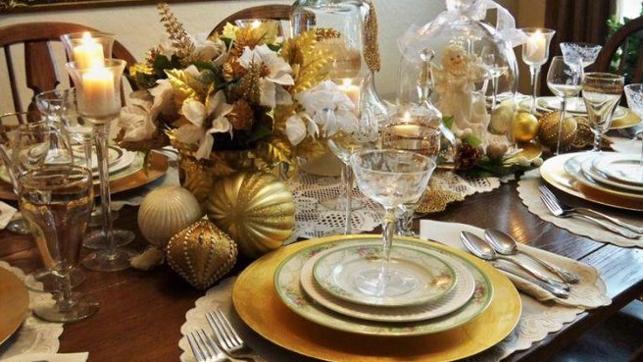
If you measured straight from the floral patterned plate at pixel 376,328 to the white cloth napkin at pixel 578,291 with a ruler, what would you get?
about 1.0 ft
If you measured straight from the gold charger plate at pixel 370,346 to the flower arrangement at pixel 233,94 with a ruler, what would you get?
about 1.4 ft
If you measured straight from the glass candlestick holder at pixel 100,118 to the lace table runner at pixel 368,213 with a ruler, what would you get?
about 1.4 ft
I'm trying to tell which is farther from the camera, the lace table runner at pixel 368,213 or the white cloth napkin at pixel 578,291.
the lace table runner
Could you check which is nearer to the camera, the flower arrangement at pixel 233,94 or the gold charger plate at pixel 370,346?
the gold charger plate
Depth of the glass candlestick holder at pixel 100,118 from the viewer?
about 5.1 ft
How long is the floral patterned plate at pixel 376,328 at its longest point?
about 0.9 ft
